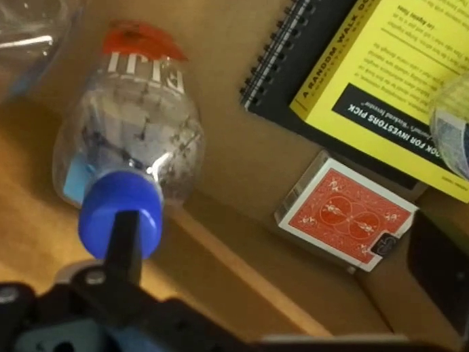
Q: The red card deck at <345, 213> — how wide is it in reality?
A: 66 millimeters
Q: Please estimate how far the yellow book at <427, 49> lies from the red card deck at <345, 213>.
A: 130 millimeters
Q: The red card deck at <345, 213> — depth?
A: 373 millimeters
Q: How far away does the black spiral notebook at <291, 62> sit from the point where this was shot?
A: 329 millimeters
